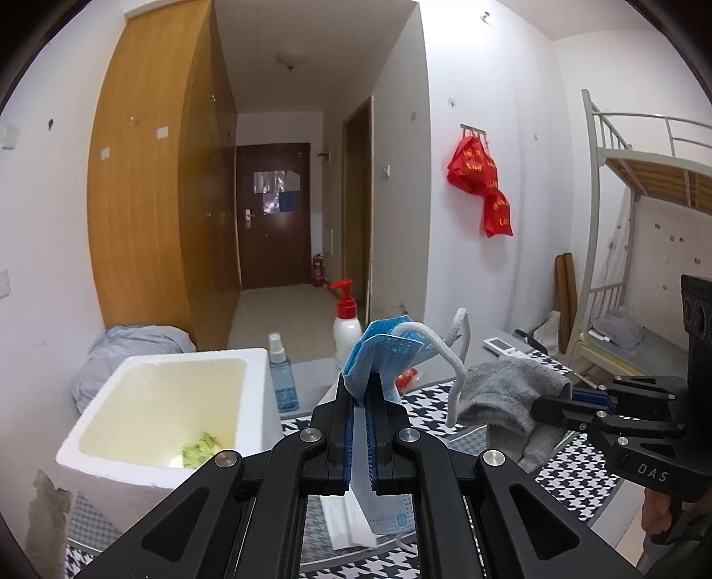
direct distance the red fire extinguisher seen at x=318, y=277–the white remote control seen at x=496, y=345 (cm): 334.2
